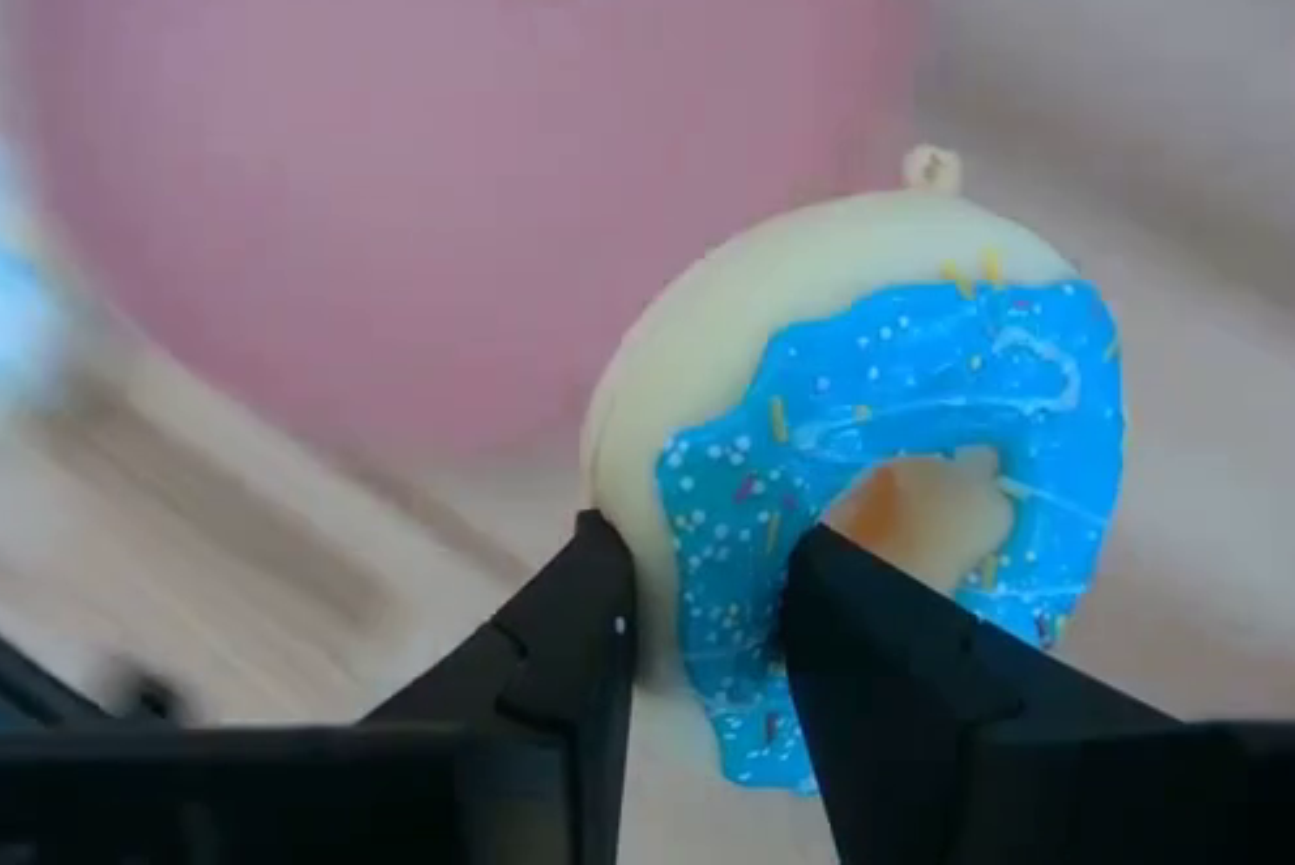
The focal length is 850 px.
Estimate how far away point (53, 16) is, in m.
0.19
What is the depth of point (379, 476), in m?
0.21
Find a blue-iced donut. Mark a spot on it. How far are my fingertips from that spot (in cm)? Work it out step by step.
Where the fingertips would meet: pixel (702, 546), depth ≈ 10.9 cm
Blue-iced donut: pixel (954, 359), depth ≈ 9.1 cm
Ahead = object depth - fingertip depth = 9.1 - 10.9 = -1.8 cm
Right of the fingertips ≈ 2.5 cm
Down from the fingertips ≈ -2.3 cm
Total distance = √(ahead² + right² + down²) = √((-1.8)² + 2.5² + (-2.3)²) = 3.8 cm
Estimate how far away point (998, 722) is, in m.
0.06
